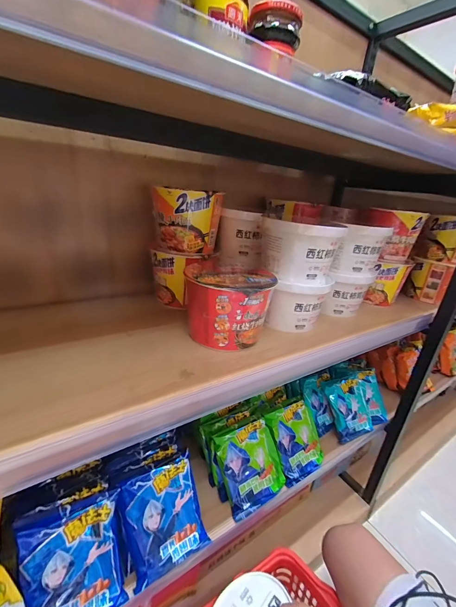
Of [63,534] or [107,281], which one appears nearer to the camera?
[63,534]

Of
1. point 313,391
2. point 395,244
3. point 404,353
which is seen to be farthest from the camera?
point 404,353

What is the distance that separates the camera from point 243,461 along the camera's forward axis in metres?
0.562

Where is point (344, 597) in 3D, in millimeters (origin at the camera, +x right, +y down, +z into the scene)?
(218, 551, 536)

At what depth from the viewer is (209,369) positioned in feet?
1.291

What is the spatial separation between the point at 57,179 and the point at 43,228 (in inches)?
3.45

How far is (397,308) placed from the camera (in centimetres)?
69.3

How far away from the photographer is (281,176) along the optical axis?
2.339 feet

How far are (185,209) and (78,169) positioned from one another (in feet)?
0.634

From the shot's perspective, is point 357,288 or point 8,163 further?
point 357,288

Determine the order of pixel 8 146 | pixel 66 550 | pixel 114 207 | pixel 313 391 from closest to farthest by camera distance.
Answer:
pixel 66 550 < pixel 8 146 < pixel 114 207 < pixel 313 391

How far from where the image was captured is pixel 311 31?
24.70 inches

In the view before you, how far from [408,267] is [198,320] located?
50.9 cm

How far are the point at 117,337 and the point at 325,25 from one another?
783 millimetres

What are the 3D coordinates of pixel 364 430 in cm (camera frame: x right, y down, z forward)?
(34.2, 32.0, 71.8)

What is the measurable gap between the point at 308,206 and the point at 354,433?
1.835ft

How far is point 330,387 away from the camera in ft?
2.415

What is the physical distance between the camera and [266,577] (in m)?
0.439

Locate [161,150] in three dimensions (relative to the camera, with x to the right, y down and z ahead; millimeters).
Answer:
(-128, -294, 549)

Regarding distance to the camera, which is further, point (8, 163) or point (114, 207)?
point (114, 207)

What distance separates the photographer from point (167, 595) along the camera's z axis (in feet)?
1.871

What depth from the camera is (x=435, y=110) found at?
492 millimetres

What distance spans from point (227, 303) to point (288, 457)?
1.335 feet
